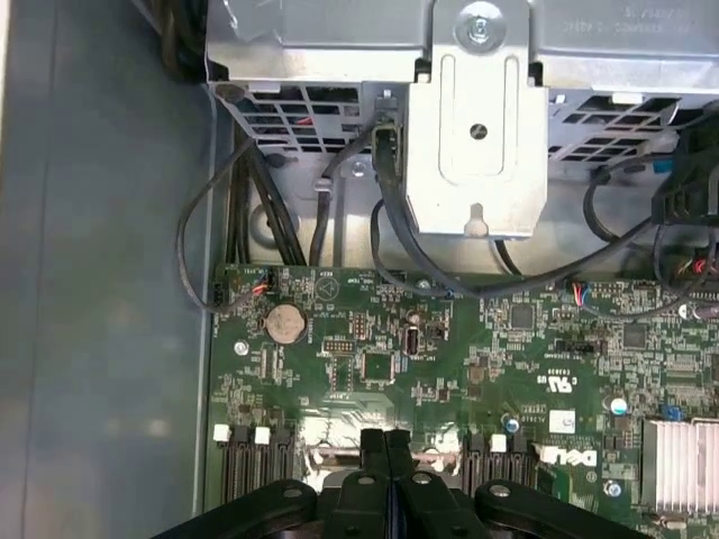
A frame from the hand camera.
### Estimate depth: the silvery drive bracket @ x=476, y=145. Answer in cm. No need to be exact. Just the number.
15

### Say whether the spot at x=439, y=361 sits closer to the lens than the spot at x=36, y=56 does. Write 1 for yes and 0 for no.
0

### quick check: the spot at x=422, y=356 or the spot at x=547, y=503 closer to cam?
spot at x=547, y=503

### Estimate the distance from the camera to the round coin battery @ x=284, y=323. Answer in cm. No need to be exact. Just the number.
23

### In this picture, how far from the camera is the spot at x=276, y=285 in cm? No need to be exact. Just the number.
24

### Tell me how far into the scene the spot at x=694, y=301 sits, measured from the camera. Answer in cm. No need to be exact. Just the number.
22

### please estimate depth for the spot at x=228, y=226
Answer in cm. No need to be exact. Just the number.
25

